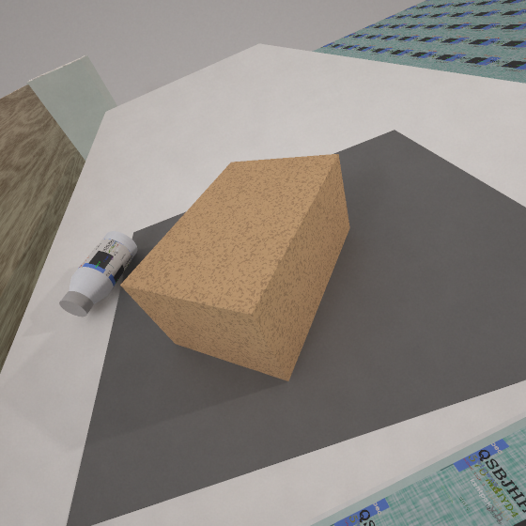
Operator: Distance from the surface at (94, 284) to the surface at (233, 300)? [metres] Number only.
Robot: 0.235
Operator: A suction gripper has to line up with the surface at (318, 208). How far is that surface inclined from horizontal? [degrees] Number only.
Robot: 90
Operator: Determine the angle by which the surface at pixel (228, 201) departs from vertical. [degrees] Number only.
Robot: 90
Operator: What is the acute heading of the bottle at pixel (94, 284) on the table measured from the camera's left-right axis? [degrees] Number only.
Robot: 78
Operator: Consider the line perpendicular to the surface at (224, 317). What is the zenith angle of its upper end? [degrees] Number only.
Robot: 90
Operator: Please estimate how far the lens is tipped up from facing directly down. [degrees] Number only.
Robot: 49
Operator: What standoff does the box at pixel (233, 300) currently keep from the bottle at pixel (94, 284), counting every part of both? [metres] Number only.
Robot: 0.123
